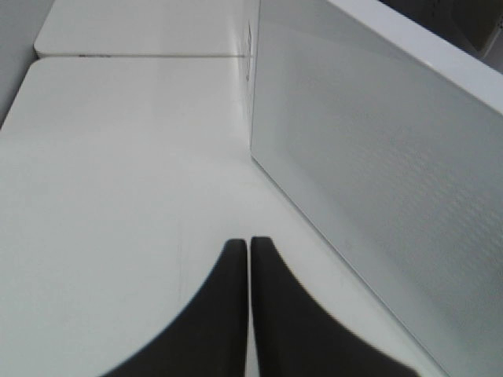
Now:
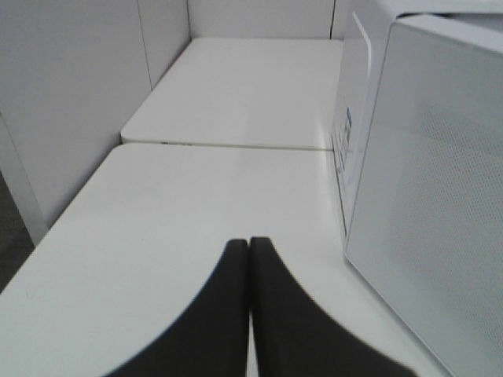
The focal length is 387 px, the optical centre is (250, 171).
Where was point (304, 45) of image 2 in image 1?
out of view
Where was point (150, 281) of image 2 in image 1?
[92, 188]
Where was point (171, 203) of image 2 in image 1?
[99, 118]
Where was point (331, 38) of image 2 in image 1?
out of view
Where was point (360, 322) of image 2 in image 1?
[260, 201]
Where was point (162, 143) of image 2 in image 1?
[80, 56]
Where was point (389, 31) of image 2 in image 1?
out of view
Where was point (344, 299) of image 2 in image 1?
[249, 186]
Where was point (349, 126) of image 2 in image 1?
[249, 43]
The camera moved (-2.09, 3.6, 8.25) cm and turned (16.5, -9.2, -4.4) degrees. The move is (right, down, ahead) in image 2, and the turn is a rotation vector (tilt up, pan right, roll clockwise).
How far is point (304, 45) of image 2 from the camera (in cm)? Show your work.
In image 1: out of view, so can't triangulate
Estimated depth ~ 104.3 cm
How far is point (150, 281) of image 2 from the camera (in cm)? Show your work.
In image 1: (92, 188)
Lens distortion: small
Without the rotation = (92, 188) rotated by (-16.5, 9.2, 4.4) degrees = (150, 290)
Parallax in y = 290 - 281 = 9 px, too small to triangulate
Estimated depth ~ 40.1 cm
